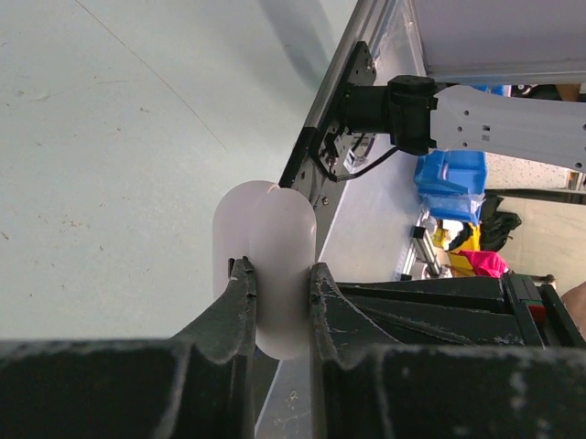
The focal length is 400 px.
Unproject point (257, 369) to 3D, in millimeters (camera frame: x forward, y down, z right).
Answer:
(81, 31, -7)

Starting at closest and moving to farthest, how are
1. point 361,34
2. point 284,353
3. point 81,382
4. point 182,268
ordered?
point 81,382, point 284,353, point 182,268, point 361,34

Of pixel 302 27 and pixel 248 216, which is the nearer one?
pixel 248 216

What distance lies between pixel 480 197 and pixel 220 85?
2.288 ft

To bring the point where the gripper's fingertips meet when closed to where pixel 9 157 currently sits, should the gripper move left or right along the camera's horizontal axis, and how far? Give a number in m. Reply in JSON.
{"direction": "left", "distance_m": 0.166}

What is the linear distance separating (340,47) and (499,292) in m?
0.462

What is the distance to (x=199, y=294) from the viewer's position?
377 millimetres

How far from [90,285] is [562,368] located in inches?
11.97

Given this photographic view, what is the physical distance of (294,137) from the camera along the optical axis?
46.8 cm

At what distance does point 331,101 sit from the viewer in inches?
20.18

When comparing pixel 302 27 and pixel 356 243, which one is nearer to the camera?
pixel 302 27

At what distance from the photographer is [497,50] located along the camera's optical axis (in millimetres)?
731

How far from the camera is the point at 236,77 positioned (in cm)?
37.5

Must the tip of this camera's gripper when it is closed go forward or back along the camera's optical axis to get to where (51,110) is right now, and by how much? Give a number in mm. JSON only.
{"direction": "forward", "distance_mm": 96}

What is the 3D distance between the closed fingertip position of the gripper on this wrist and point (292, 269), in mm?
17

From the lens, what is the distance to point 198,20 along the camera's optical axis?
329mm

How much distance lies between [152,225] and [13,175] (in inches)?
4.19

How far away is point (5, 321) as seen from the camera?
0.241 meters

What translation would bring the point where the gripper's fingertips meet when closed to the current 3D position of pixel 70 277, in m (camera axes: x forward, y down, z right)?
(0.121, 0.021, -0.152)

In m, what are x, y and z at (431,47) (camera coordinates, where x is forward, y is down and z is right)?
(0.779, -0.343, 0.276)

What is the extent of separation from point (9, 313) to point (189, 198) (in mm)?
157

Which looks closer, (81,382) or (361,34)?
(81,382)

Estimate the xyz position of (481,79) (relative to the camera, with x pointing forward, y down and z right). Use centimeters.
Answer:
(77.7, -27.9, 37.3)

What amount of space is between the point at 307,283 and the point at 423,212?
0.884 metres

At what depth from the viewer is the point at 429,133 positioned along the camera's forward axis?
1.498 feet

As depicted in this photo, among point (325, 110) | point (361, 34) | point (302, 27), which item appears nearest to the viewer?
point (302, 27)

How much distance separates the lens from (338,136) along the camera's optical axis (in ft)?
1.744
